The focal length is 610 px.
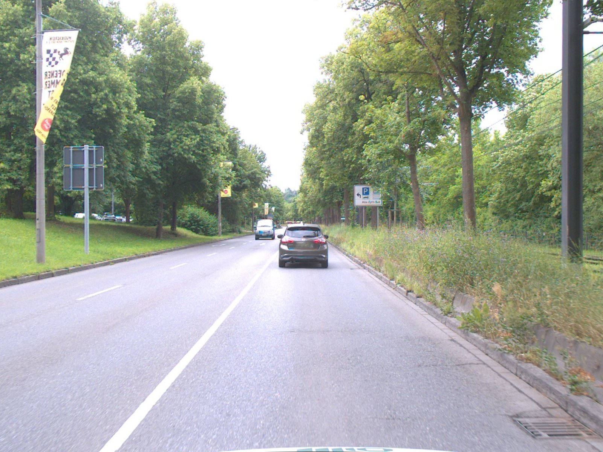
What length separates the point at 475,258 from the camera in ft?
32.1

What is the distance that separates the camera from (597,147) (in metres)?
39.5

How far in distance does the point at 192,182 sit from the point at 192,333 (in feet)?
135

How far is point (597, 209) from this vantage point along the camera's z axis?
127ft

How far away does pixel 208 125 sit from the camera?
44156 millimetres

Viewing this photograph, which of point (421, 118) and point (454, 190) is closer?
point (421, 118)

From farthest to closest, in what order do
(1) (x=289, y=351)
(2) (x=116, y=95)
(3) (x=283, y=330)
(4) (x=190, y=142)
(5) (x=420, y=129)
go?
(4) (x=190, y=142) > (2) (x=116, y=95) > (5) (x=420, y=129) > (3) (x=283, y=330) > (1) (x=289, y=351)

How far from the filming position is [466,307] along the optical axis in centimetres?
996

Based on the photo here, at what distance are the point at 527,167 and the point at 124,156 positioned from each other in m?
30.3

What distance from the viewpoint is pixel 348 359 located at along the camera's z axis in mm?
7028

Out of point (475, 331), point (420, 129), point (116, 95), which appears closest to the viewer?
point (475, 331)

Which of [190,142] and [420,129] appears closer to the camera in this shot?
[420,129]

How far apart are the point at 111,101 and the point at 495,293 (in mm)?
28735

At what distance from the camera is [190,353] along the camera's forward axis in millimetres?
7203

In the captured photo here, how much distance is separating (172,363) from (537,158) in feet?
153

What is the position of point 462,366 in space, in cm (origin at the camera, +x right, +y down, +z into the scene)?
(179, 149, 674)

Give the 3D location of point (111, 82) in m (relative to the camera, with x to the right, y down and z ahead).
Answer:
(-10.43, -7.52, 33.59)

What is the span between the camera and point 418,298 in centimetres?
1197

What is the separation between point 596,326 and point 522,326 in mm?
1007

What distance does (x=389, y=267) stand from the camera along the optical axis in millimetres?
15799

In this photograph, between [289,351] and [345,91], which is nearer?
[289,351]

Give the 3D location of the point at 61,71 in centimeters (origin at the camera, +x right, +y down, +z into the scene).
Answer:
(-798, -489, 2036)

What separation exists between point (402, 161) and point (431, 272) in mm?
13900
